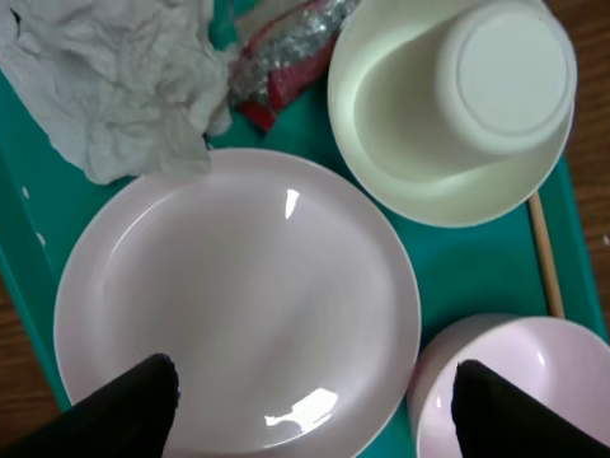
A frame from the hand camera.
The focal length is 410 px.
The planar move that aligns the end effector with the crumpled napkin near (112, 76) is 84 mm to the left and 54 mm up.
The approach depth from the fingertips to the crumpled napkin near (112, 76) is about 109 mm.
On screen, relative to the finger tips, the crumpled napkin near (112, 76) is higher.
